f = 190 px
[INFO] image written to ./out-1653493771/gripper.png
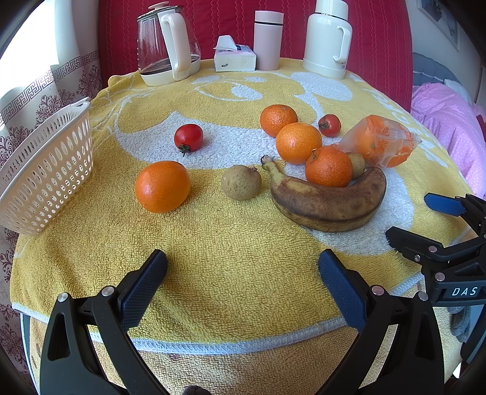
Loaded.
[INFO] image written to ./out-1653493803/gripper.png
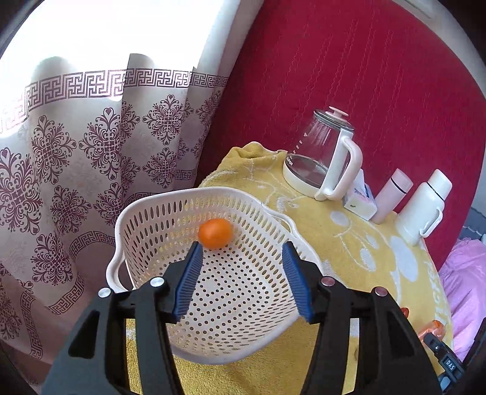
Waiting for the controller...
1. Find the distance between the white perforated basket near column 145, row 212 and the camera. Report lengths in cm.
16.7 cm.
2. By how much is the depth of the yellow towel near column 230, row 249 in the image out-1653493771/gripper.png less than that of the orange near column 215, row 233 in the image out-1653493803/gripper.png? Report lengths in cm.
10.0 cm.
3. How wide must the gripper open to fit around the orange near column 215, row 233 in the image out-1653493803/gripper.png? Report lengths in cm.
4.5 cm.
